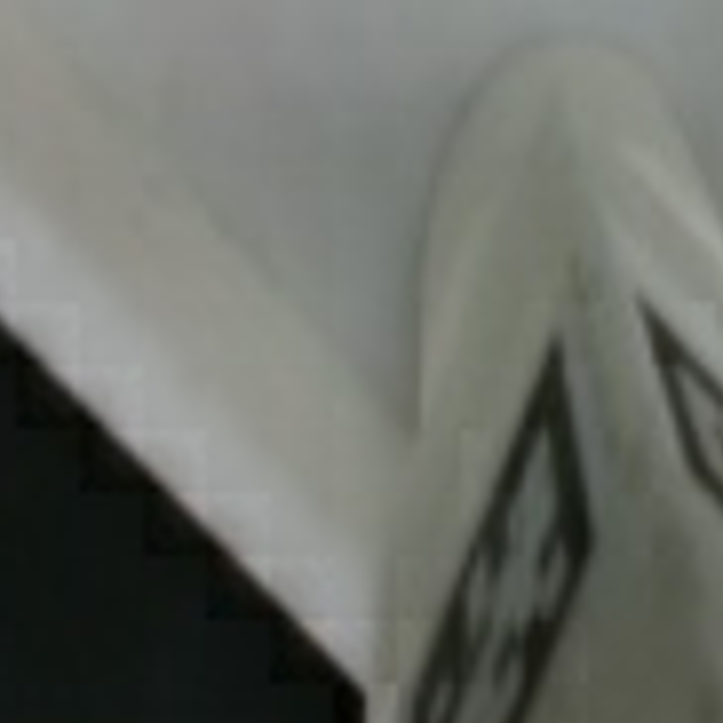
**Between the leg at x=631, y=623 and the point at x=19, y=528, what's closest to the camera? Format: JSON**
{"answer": "leg at x=631, y=623"}

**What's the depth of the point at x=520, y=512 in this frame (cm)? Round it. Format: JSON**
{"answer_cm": 9}

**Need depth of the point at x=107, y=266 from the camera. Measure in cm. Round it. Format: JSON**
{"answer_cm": 13}

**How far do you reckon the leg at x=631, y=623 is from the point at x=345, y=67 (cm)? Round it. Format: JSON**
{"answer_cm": 9}

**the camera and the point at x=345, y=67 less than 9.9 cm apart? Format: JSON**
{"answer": false}

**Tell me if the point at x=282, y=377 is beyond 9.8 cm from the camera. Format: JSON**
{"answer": true}

